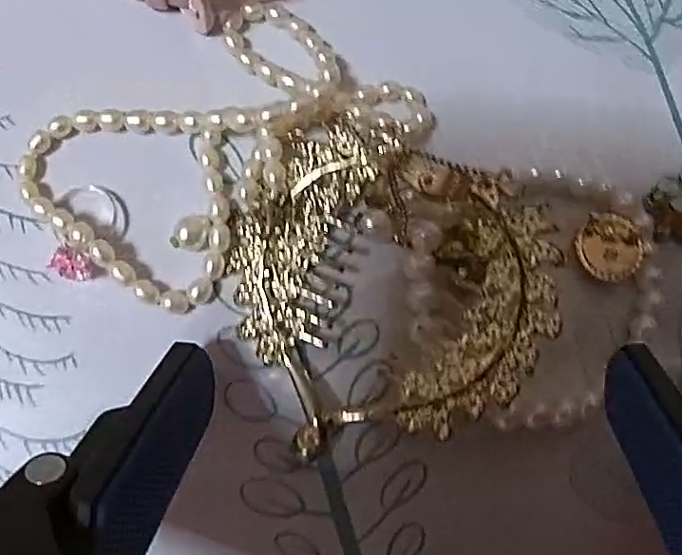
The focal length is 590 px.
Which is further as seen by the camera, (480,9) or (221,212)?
(480,9)

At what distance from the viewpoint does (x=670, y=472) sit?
3.15 inches

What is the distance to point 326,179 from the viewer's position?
132mm

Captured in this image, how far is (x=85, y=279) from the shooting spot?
125 millimetres

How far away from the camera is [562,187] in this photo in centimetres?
14.8

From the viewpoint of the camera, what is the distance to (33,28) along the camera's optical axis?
13.1 centimetres

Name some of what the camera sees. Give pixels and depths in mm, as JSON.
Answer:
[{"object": "gold hair comb", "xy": [302, 248], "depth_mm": 132}]

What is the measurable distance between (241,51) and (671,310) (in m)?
0.137

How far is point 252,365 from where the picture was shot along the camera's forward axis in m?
0.128

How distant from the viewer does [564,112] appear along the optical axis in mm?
152

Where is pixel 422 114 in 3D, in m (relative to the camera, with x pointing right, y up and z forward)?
(0.020, 0.041, 0.142)

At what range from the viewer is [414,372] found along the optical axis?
13.1 cm

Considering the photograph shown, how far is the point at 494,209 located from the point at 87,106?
101mm

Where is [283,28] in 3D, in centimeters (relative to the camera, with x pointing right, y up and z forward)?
(-1.6, 6.4, 14.1)

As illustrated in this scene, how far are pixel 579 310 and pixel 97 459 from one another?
11.8 cm

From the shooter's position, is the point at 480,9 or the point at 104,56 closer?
the point at 104,56

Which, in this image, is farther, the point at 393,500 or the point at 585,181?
the point at 585,181

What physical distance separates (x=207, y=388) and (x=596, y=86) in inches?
5.35
